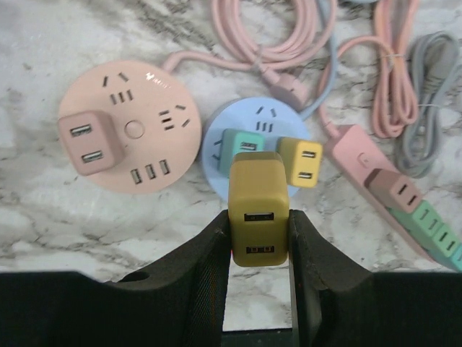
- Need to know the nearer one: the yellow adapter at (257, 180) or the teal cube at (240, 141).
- the yellow adapter
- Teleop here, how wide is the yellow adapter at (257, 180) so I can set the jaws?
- roughly 2.6 centimeters
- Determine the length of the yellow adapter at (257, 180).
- roughly 5.5 centimeters
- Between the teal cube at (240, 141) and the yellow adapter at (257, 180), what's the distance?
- roughly 10.5 centimeters
